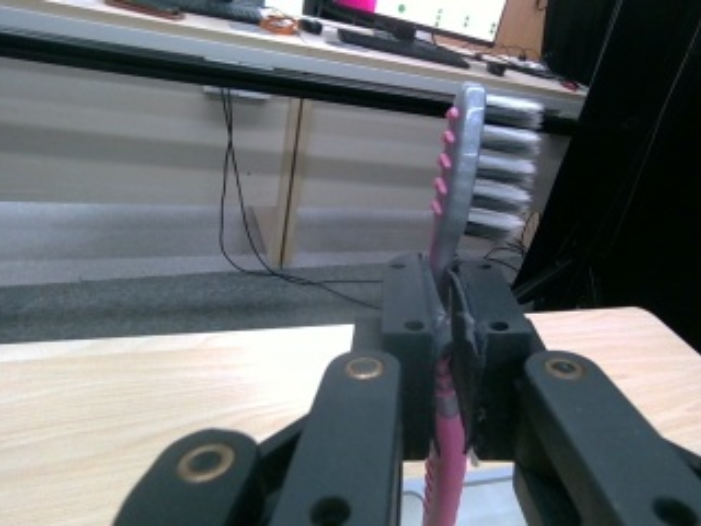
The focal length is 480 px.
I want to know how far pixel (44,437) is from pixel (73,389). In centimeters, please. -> Around 4.4 cm, point to point.
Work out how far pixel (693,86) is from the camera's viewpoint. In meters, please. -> Pixel (693,86) sits about 1.208 m away.
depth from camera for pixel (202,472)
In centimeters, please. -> Depth: 5.6 cm.
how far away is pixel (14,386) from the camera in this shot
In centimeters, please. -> 37.7 cm or so.
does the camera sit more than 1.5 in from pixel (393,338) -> yes
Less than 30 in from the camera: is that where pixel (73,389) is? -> yes
